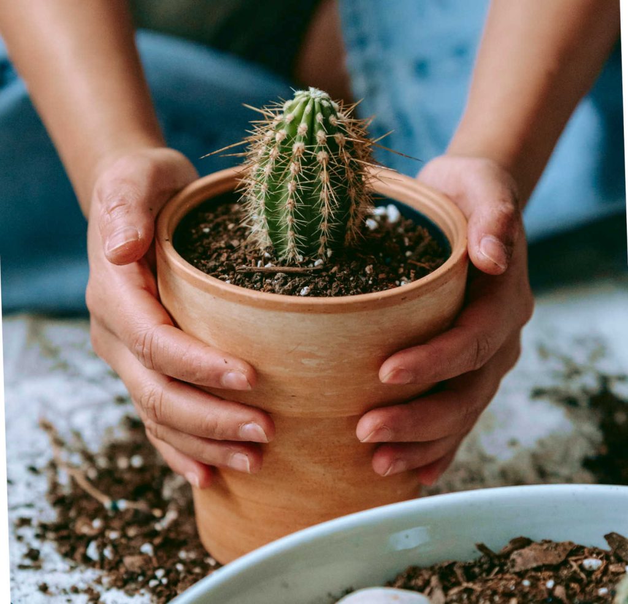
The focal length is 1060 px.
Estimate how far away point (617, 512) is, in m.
0.442
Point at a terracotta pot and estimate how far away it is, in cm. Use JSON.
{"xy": [307, 373], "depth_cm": 45.4}
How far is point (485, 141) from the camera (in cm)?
58.6
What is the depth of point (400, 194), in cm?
53.3
